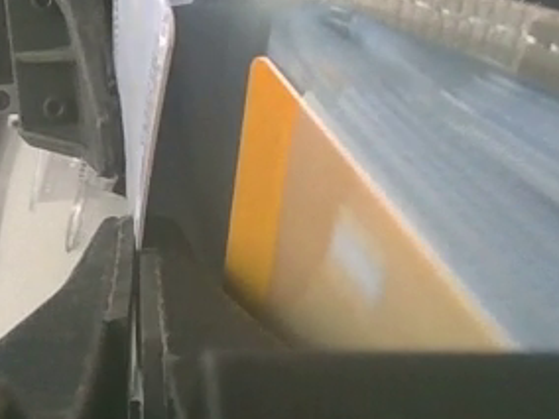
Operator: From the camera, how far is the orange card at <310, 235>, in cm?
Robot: Roughly 10.5 centimetres
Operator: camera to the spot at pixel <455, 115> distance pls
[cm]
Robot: Roughly 9.7 centimetres
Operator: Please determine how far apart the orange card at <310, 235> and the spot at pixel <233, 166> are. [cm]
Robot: Roughly 2.1 centimetres
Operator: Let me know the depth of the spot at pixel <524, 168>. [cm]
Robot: Roughly 9.3 centimetres
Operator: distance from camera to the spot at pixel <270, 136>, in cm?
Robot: Roughly 10.9 centimetres
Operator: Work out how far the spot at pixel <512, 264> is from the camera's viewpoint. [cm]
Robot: Roughly 8.5 centimetres
